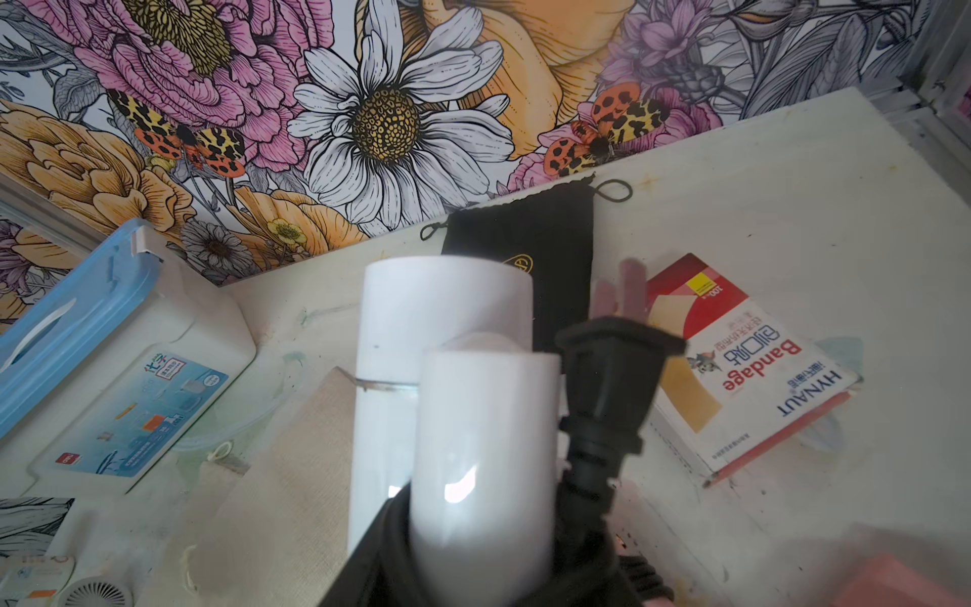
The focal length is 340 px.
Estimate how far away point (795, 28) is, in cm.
35.1
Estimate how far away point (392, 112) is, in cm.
43.5
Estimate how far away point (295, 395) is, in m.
0.453
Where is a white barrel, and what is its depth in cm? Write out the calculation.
Pixel: (483, 481)
Opposite edges: (414, 468), (556, 475)
Span in pixels = sqrt((556 - 414)**2 + (475 - 468)**2) = 142 px
Actual span ~ 3.0 cm
Distance = focal length * actual span / span in pixels = 340 * 3.0 / 142 = 7.2 cm
